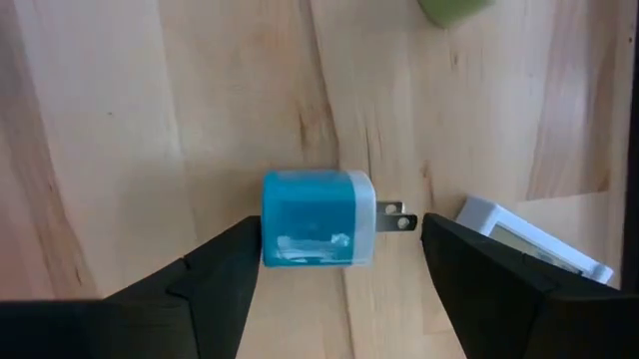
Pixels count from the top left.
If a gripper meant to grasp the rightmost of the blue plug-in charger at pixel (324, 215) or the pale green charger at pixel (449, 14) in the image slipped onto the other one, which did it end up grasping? the blue plug-in charger
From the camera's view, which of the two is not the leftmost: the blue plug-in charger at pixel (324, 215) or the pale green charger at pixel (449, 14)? the pale green charger
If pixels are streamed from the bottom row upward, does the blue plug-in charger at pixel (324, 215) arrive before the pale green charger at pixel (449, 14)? yes
